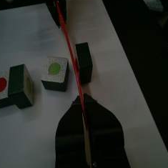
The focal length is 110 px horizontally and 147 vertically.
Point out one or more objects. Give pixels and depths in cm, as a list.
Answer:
- plain dark block (83, 61): 15.9 cm

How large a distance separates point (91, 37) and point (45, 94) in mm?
136

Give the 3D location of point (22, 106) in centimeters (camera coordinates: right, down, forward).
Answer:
(-9.4, 2.5, 16.6)

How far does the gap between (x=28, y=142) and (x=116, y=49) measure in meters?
0.203

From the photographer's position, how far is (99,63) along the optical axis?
0.716 feet

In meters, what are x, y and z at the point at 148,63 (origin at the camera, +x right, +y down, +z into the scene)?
(0.130, -0.031, 0.223)

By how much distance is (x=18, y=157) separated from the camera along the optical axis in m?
0.149

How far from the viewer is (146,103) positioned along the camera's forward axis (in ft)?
0.610

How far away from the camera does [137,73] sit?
0.698ft

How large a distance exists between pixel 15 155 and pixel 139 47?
10.64 inches

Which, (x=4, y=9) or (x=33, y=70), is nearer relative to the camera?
(x=33, y=70)

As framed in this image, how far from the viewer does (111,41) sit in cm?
24.1

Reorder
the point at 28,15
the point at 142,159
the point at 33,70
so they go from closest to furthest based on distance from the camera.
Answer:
the point at 142,159
the point at 33,70
the point at 28,15

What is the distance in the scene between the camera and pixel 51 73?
169 millimetres

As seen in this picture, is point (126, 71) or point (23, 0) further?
point (23, 0)

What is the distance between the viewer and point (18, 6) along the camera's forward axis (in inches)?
11.30

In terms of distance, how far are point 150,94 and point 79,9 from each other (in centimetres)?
22.2

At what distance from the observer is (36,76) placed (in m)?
0.202
